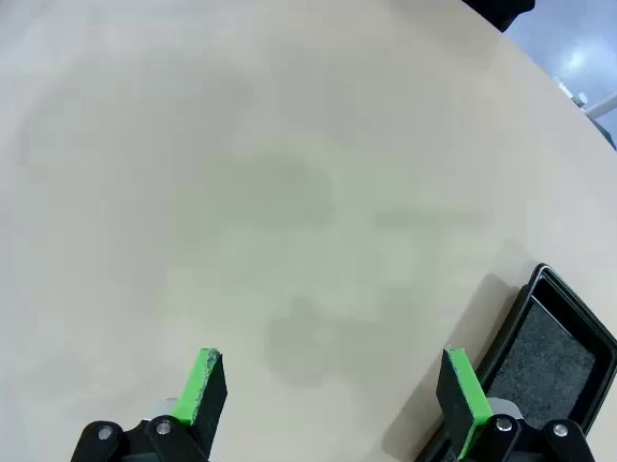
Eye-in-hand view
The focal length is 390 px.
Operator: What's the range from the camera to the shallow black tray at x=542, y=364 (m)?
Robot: 0.252 meters
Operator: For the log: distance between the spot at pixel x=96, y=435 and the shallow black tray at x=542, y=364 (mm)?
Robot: 300 millimeters
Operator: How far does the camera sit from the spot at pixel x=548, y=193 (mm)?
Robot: 291 millimeters
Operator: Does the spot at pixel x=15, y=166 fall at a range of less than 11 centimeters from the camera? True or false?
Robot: False
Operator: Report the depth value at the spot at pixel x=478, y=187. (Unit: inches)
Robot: 11.1 inches
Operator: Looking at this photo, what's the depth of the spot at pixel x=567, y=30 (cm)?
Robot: 140.6 centimeters
